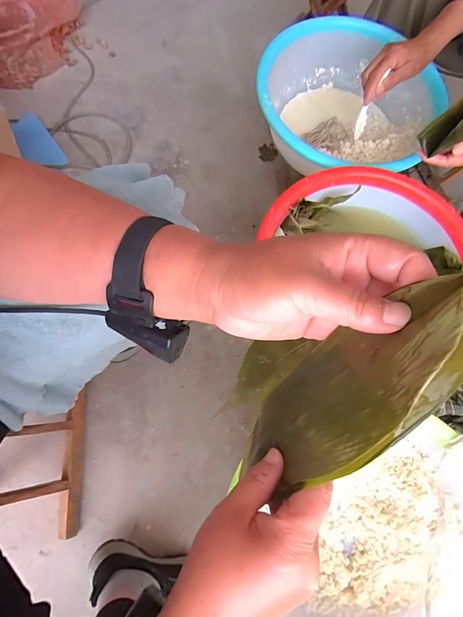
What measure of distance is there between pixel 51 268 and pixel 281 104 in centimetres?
70.3

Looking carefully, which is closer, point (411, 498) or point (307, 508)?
point (307, 508)

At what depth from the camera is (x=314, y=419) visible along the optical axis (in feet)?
0.722

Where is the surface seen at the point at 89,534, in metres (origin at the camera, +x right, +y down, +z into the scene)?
(-0.295, 0.471, 0.680)

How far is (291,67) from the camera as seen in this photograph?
69.3 centimetres

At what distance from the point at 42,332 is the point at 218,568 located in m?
0.257

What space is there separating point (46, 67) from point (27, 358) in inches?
50.16

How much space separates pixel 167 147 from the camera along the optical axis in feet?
3.424

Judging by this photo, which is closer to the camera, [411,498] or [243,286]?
[243,286]

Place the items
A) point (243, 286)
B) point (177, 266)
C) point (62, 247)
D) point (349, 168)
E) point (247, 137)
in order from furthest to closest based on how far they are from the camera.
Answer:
point (247, 137) > point (349, 168) > point (62, 247) > point (177, 266) > point (243, 286)

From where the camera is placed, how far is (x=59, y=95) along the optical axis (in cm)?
119.0

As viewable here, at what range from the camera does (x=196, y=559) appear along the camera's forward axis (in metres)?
0.216

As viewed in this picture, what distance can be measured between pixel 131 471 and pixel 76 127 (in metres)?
1.050

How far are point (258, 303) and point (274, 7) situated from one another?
1.147 m

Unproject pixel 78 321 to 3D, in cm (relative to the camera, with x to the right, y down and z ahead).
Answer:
(-15.4, 1.3, 32.8)

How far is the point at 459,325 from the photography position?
0.434 feet

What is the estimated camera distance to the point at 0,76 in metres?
1.088

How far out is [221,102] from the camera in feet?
3.554

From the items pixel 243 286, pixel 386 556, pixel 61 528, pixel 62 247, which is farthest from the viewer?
pixel 61 528

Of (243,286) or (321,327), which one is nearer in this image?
(243,286)

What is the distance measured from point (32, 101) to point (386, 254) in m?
1.457

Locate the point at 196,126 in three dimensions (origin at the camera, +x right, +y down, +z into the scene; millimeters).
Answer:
(-112, -575, 1034)

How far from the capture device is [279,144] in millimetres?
614
